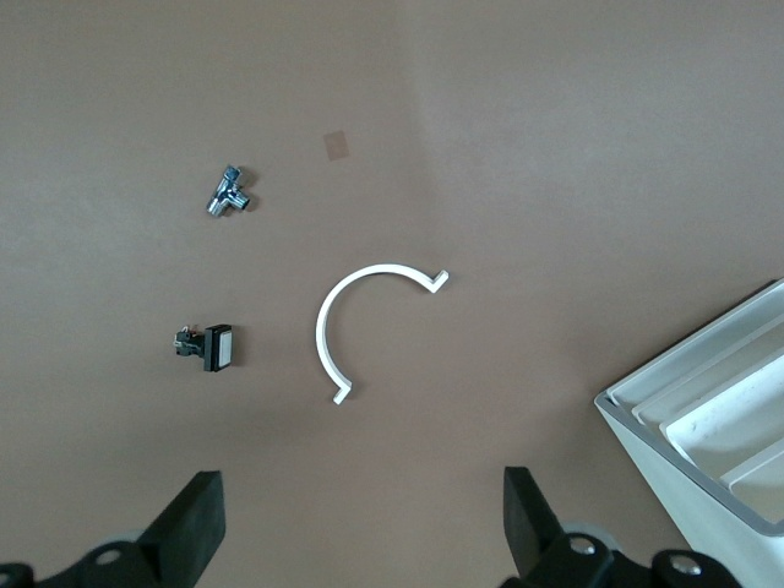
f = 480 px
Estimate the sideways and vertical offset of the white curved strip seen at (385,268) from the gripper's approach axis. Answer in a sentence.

To center the white curved strip seen at (385,268) on the tool axis, the gripper moves 3 mm left and 63 mm up.

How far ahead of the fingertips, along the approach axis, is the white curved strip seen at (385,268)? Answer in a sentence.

Along the tool axis, the white curved strip seen at (385,268) sits beyond the tool tip by 391 mm.

